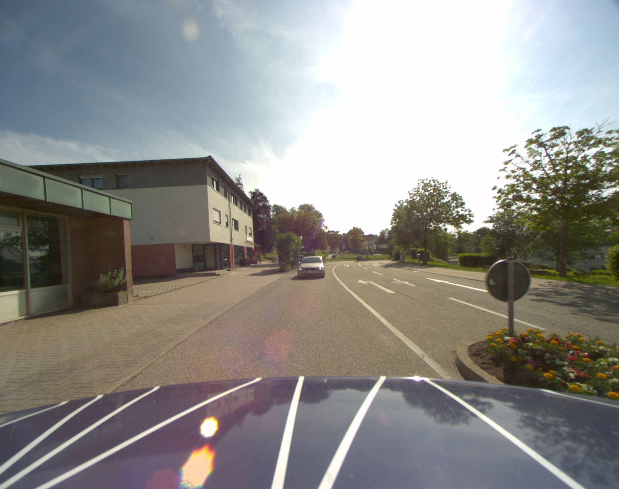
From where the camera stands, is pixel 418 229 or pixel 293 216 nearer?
pixel 418 229

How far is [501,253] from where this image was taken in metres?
32.3

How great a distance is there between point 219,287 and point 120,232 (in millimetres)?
5545

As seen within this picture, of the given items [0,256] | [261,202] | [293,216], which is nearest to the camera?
[0,256]

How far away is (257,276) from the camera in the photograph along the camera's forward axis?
1824 centimetres

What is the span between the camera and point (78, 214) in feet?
20.6

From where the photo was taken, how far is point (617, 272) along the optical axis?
35.8 ft

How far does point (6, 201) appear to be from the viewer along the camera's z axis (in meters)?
4.75

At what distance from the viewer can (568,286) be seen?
9.80 meters

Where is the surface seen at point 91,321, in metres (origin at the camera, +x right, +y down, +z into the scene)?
(-5.81, 2.06, 6.12)

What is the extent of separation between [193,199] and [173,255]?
465cm

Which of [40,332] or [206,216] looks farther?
[206,216]

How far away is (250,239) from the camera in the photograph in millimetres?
33993

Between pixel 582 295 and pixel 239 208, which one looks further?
pixel 239 208

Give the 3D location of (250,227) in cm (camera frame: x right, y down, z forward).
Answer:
(-864, -240, 3475)

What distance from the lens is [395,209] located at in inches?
1366

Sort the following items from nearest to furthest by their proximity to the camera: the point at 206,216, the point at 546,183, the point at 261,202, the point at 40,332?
the point at 40,332
the point at 546,183
the point at 206,216
the point at 261,202

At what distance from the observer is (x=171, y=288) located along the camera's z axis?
12.8 meters

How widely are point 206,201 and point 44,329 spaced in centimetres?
1459

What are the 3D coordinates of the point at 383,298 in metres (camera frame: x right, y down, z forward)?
(2.65, 1.96, 8.74)

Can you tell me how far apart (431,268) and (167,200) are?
22.6 metres

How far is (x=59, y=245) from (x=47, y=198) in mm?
2467

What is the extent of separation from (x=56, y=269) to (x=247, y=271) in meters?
15.7
